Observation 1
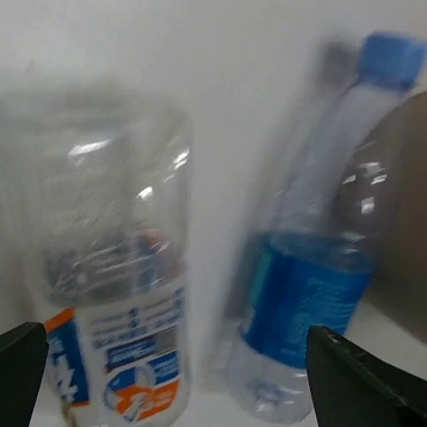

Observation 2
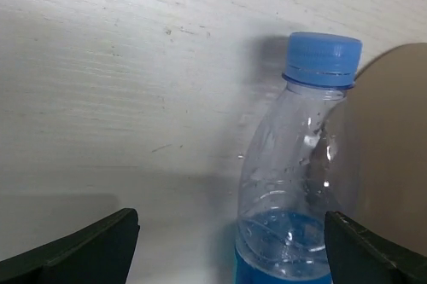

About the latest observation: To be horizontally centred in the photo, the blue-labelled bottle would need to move left.
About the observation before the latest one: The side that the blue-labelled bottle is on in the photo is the right.
